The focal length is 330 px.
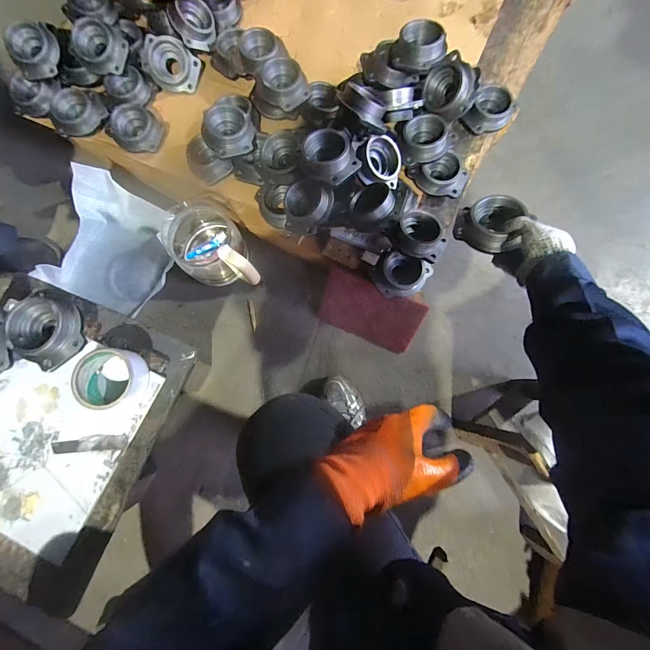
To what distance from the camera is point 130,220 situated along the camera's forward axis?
0.851 m

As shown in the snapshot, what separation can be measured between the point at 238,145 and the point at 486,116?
564 mm

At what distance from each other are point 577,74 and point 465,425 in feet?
3.346

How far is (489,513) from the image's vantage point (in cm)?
74.0

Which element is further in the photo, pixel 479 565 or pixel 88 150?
pixel 88 150

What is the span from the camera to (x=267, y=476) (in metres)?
0.310

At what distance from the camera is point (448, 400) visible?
76.9 centimetres

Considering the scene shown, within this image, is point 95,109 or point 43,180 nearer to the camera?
point 95,109

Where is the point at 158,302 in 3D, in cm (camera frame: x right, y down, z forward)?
(-41.6, -5.6, 82.0)

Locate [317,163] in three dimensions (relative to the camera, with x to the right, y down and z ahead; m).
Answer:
(-0.013, -0.294, 0.601)

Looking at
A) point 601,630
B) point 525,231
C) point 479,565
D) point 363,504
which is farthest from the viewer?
point 479,565

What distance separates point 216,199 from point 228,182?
1.86 inches

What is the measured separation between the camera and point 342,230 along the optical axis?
0.696 m

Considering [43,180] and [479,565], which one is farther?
[43,180]

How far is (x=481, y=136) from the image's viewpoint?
761mm

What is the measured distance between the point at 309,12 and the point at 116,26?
46.0 cm

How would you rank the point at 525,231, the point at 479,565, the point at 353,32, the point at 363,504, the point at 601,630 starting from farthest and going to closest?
the point at 353,32, the point at 479,565, the point at 525,231, the point at 363,504, the point at 601,630

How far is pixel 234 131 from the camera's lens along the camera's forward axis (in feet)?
2.237

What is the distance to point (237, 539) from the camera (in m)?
0.256

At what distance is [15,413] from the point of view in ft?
1.695

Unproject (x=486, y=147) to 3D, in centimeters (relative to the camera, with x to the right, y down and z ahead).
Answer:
(37.7, -41.3, 76.8)

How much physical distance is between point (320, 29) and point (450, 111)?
0.433 meters

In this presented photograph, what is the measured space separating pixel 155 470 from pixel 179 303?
1.297ft
